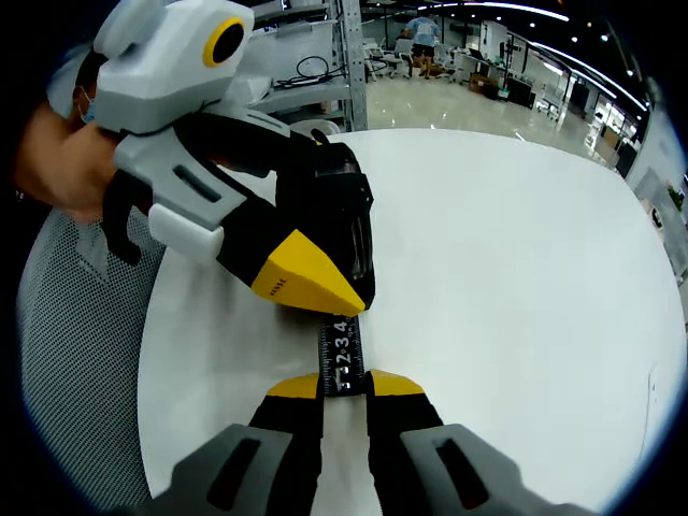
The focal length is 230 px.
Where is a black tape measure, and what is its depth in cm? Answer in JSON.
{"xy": [342, 371], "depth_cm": 10.8}
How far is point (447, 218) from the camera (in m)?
0.18
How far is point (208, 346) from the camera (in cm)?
13.9
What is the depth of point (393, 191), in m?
0.20
